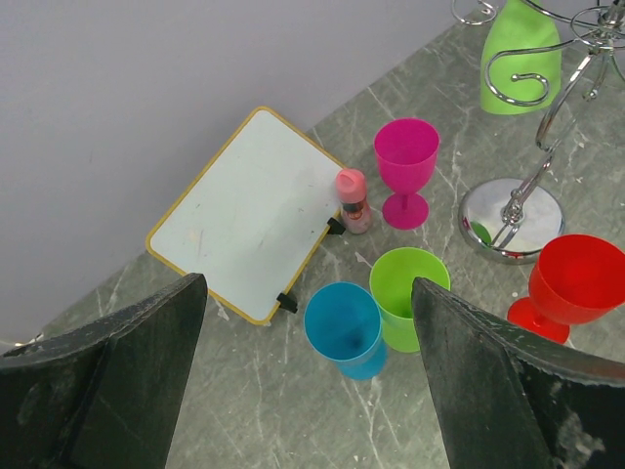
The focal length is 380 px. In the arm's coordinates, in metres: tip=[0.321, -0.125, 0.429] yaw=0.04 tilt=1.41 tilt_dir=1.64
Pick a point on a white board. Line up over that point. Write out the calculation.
White board: at (246, 227)
Going straight down, the gripper lands at: (381, 409)
Gap right in the picture: about -0.175 m
Gap up in the picture: about 0.248 m
Picture right, in the arm's axes = (cos(yaw), sin(yaw)) = (cos(0.04), sin(0.04)) = (0.999, 0.040)
Picture up, in the arm's axes = (-sin(yaw), cos(yaw)) = (-0.040, 0.999)
Move = gap right * picture right + gap up * picture up = -0.175 * (0.999, 0.040) + 0.248 * (-0.040, 0.999) = (-0.185, 0.241) m
Target = tip + move = (0.321, -0.125) + (-0.185, 0.241) = (0.136, 0.116) m
Distance to move = sqrt((-0.185)^2 + 0.241^2) = 0.304 m
Lined up to begin with (within 0.02 m)? 0.304 >= 0.02, so no
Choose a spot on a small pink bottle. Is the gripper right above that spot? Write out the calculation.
Small pink bottle: at (350, 180)
Going straight down, the gripper lands at: (381, 409)
Gap right in the picture: about -0.011 m
Gap up in the picture: about 0.276 m
Picture right, in the arm's axes = (cos(yaw), sin(yaw)) = (cos(0.04), sin(0.04)) = (0.999, 0.040)
Picture up, in the arm's axes = (-sin(yaw), cos(yaw)) = (-0.040, 0.999)
Move = gap right * picture right + gap up * picture up = -0.011 * (0.999, 0.040) + 0.276 * (-0.040, 0.999) = (-0.022, 0.275) m
Target = tip + move = (0.321, -0.125) + (-0.022, 0.275) = (0.299, 0.150) m
Distance to move = sqrt((-0.022)^2 + 0.275^2) = 0.276 m
Lined up (within 0.02 m)? 0.276 >= 0.02, so no
